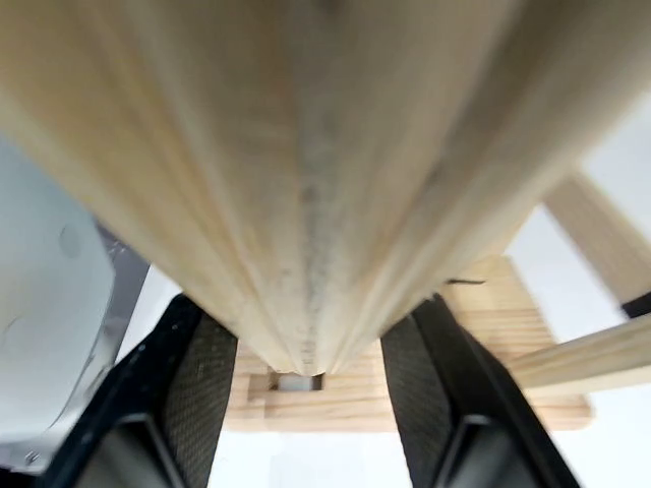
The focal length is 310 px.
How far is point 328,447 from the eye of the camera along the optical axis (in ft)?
0.650

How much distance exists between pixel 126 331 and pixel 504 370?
0.293 m

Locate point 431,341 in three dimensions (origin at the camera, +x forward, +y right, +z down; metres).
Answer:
(0.063, 0.023, 0.016)

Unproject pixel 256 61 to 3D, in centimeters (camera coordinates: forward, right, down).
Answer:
(3.4, -0.7, -2.2)

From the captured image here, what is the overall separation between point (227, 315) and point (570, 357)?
15.7 cm

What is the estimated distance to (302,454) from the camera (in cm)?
19.7

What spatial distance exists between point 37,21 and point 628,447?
0.317 m

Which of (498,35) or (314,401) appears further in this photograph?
(314,401)

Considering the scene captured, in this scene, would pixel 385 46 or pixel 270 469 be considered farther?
pixel 270 469

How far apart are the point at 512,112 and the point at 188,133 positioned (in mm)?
40

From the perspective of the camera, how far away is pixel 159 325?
0.067m

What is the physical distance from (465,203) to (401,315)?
3.4cm

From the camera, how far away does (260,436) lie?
206 millimetres

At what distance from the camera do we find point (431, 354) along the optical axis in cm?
6.2

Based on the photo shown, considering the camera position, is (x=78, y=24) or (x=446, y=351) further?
(x=446, y=351)

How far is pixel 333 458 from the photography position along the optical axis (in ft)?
0.639

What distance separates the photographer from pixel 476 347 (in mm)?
63

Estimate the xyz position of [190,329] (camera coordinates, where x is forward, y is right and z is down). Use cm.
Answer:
(6.5, -2.7, 1.4)

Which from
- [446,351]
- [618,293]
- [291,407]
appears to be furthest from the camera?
[291,407]

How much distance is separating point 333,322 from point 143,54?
0.177 ft

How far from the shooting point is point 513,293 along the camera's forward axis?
243mm

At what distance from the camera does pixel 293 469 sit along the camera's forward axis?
193 millimetres

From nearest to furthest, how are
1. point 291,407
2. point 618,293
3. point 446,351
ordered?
point 446,351, point 618,293, point 291,407
